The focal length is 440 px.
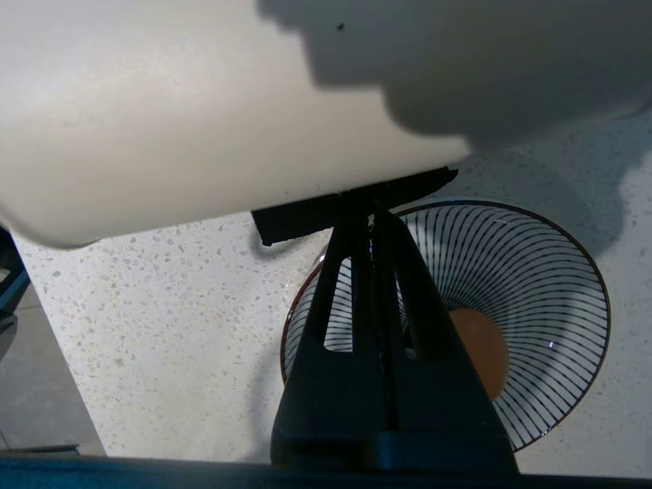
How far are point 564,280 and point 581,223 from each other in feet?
0.11

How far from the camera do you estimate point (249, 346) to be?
0.27 metres

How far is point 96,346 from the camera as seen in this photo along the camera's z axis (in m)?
0.27

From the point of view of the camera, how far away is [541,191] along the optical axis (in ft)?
0.77

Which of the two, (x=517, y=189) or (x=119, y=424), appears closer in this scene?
(x=517, y=189)

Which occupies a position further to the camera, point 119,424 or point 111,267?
point 119,424

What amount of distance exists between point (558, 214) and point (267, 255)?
16.3cm

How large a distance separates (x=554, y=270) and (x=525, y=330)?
43 mm

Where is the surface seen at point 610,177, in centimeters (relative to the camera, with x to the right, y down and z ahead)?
(15.4, -3.6, 23.6)

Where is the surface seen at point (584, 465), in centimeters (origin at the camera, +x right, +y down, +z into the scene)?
(19.5, 16.7, 32.7)

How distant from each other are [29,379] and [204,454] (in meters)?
1.09

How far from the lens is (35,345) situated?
109.5cm

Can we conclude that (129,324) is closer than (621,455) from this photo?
Yes

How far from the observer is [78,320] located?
259 millimetres

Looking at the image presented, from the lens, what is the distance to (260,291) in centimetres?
25.6

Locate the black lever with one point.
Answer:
[355,204]

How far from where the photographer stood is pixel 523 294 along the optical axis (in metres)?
0.26

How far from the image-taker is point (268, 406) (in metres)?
0.29
